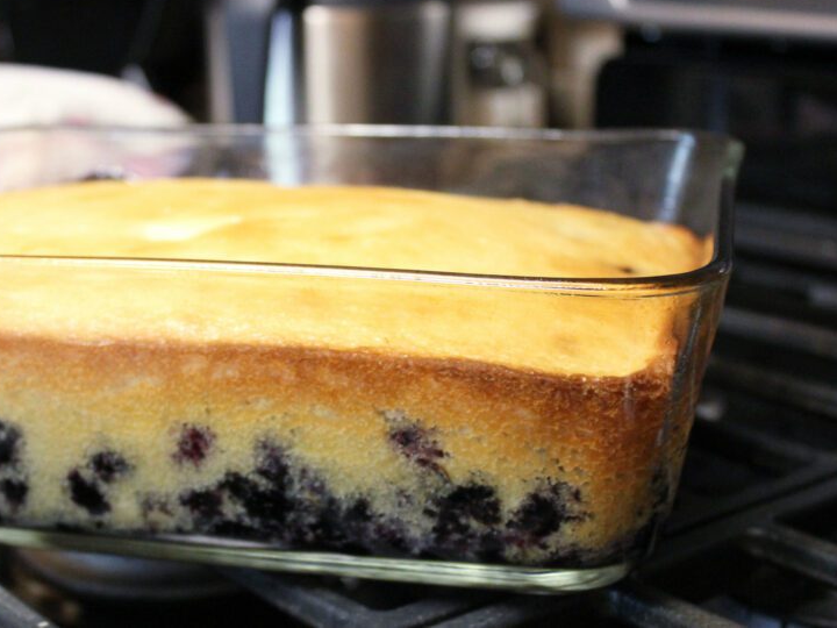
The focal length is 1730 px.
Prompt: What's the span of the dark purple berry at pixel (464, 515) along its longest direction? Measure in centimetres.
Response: 1.7

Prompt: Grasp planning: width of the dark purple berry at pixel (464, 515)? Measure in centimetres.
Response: 1.2

